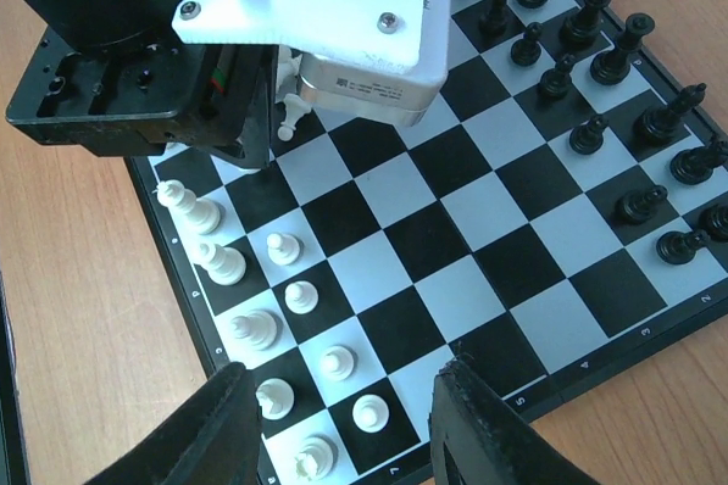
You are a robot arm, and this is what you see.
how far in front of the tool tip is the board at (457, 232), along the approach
14.0 cm
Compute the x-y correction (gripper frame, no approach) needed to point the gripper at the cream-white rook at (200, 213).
7.3 cm left / 3.1 cm down
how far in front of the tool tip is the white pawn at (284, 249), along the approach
13.4 cm
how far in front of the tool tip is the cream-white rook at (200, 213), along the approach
14.6 cm
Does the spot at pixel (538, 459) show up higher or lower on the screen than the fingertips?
lower
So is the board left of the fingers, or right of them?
right
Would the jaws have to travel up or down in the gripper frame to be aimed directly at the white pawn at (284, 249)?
down
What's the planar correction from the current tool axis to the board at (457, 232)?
5.6 cm right / 3.7 cm down
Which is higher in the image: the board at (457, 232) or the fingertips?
the board at (457, 232)
